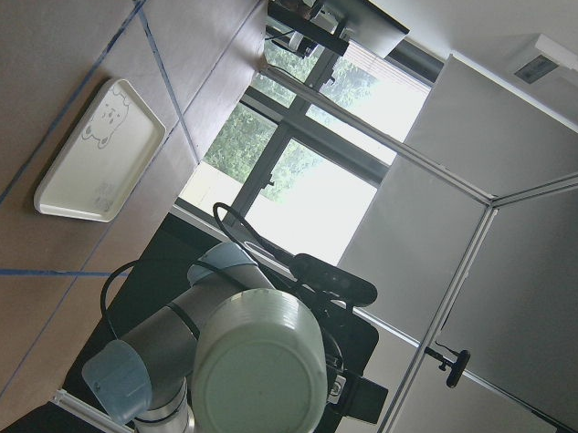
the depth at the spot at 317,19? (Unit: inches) About 53.9 in.
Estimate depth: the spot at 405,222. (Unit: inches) About 106.9 in.
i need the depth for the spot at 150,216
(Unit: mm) About 1162 mm.
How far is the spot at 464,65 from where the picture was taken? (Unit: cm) About 282.4 cm.
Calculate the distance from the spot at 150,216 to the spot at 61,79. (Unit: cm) About 69.4 cm.
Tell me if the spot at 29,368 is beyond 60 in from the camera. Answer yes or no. No.
